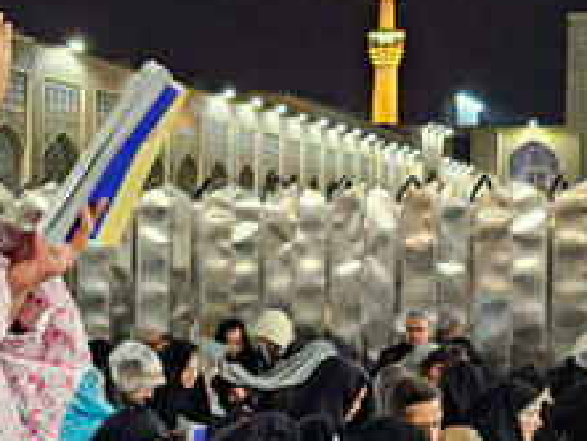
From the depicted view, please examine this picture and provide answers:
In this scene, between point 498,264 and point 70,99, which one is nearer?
point 498,264

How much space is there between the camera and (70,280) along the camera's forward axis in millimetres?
10178

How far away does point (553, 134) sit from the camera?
3878 centimetres

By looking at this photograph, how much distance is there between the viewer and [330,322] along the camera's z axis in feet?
32.1

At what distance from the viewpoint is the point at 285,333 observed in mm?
8972

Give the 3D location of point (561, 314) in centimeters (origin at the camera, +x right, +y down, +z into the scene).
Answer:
(198, 70, 914)

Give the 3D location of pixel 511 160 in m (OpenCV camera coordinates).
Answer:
(7.75, -2.11, 44.29)

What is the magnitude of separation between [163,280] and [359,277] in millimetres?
1621

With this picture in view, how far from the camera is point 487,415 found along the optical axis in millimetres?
5279

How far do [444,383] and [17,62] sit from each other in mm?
13500

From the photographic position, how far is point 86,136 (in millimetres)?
21201

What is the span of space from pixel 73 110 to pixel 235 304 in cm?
1127

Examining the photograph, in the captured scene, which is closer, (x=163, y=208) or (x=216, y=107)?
(x=163, y=208)

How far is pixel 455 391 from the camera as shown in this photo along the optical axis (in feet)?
21.0

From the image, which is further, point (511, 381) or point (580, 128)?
point (580, 128)

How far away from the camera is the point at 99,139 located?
1.80 meters

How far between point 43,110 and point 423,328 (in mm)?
12473

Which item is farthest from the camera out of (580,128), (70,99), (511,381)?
(580,128)

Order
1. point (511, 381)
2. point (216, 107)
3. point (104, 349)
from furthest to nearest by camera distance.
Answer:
point (216, 107) > point (104, 349) > point (511, 381)

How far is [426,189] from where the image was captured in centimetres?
972

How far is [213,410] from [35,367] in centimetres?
609

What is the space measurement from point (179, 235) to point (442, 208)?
2161 millimetres

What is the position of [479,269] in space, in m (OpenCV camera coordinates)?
(1.41, 0.38, 9.41)
